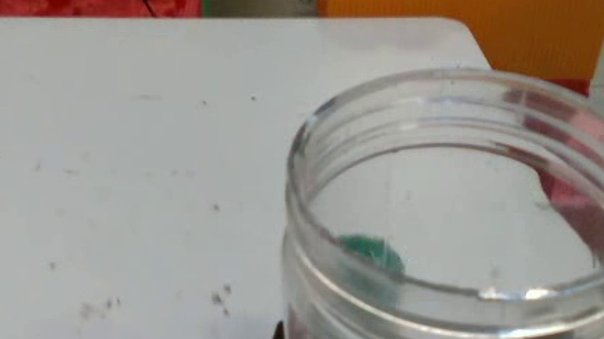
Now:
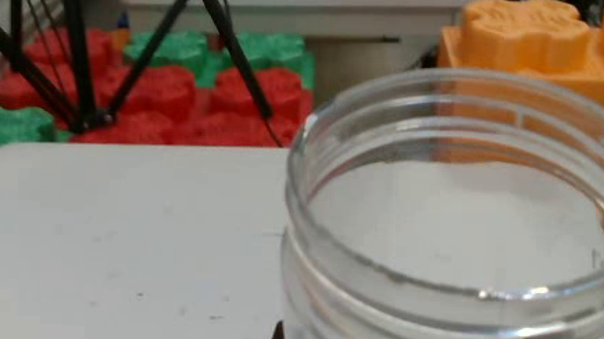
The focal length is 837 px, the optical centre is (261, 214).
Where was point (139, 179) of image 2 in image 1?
[4, 50]
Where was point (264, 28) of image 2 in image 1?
out of view
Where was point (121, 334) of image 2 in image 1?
out of view
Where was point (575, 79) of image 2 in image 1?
out of view
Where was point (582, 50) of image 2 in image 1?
out of view
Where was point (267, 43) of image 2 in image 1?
out of view
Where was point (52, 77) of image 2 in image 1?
out of view
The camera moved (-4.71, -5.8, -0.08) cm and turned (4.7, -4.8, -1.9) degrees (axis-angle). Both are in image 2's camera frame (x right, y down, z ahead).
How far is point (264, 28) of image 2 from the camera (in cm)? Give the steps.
Same point in image 1: out of view, so can't triangulate
Depth by eye ≈ 131.6 cm
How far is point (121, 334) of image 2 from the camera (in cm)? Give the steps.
Same point in image 1: out of view, so can't triangulate
Depth by eye ≈ 59.3 cm
